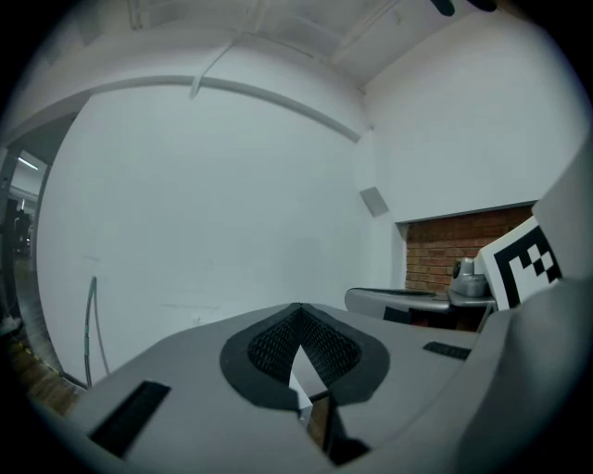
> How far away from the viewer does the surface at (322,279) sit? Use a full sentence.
Looking through the camera, the surface at (322,279) is about 0.76 m away.
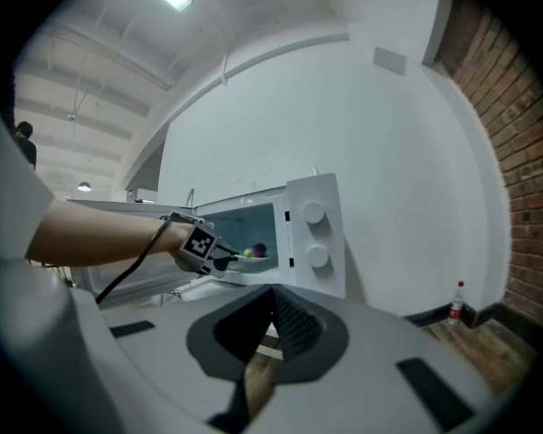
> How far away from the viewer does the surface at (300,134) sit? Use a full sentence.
Looking through the camera, the surface at (300,134) is about 0.64 m away.
